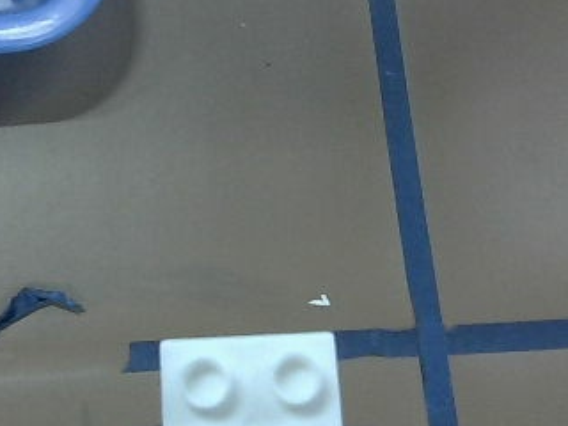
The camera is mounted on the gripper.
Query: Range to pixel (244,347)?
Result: Approx. 5.8 in.
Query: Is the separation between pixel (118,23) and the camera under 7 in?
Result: No.
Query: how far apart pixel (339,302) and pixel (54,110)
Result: Approx. 4.9 in.
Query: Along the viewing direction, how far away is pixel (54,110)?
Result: Approx. 11.6 in.
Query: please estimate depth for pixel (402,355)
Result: Approx. 11.3 in.
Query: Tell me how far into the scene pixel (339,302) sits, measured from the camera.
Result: Approx. 11.4 in.
